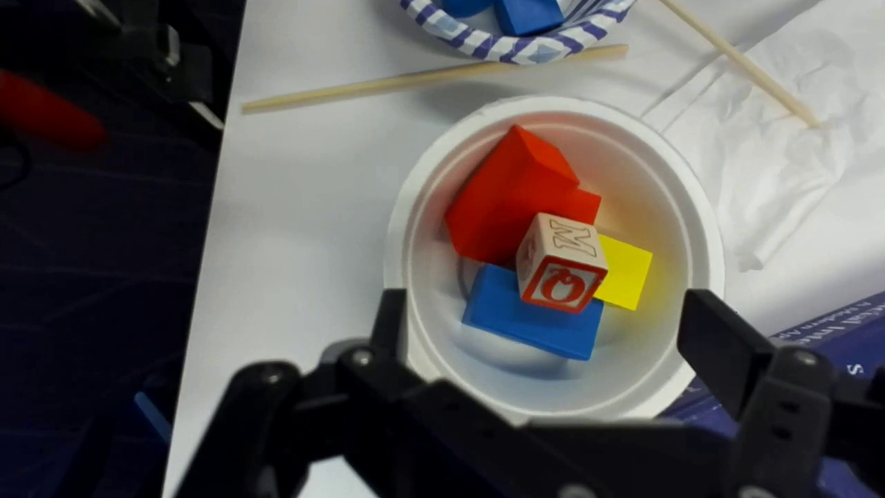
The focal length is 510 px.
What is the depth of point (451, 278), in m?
0.264
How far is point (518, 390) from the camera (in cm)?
23.5
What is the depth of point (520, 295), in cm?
23.0
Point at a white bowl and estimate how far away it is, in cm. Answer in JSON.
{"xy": [399, 242], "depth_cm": 21.4}
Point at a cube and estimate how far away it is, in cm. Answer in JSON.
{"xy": [561, 261], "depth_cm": 21.4}
